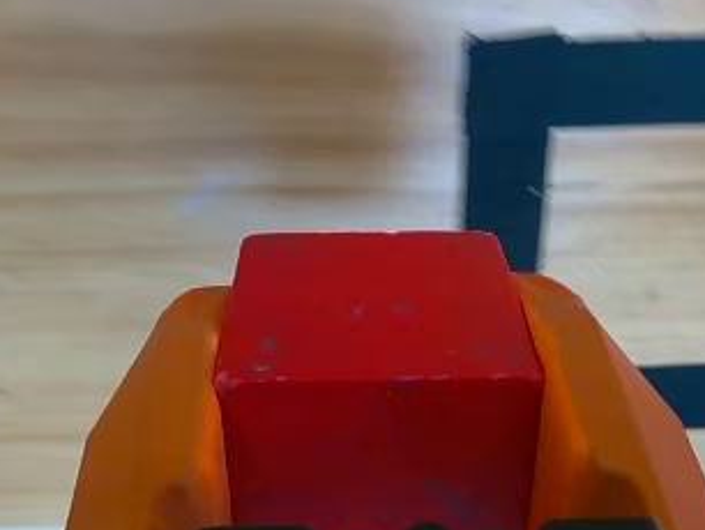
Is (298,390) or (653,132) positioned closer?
(298,390)

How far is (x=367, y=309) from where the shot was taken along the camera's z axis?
125mm

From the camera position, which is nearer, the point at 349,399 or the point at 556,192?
the point at 349,399

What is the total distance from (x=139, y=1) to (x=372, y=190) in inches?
2.55

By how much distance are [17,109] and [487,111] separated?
0.103 m

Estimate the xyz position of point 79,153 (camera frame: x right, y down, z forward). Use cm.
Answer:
(-6.1, -2.5, 19.9)

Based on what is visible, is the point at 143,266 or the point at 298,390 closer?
the point at 298,390

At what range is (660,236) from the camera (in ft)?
0.706

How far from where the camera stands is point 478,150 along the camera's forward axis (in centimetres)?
20.4

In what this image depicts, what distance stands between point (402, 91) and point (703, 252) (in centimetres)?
8.3

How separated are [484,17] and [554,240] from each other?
55mm

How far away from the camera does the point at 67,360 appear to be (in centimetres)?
22.1

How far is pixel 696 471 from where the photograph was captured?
4.02 inches

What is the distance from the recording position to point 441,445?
0.388 ft

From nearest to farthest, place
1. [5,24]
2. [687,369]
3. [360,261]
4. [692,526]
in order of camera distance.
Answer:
[692,526]
[360,261]
[5,24]
[687,369]

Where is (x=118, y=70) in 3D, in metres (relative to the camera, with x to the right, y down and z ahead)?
(-0.050, -0.042, 0.192)

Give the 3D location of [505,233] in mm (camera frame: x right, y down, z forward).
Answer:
(35, -7, 213)

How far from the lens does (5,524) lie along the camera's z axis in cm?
24.2

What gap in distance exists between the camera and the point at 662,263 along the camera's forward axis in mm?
218

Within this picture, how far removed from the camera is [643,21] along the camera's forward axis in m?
0.193

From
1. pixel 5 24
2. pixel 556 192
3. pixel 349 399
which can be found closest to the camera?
pixel 349 399

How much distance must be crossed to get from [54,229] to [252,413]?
0.111m
